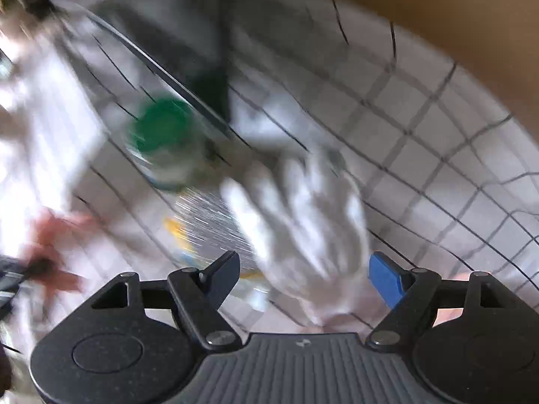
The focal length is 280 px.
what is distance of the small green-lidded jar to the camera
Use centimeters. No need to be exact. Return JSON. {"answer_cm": 22}
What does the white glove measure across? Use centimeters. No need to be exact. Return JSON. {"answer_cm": 10}
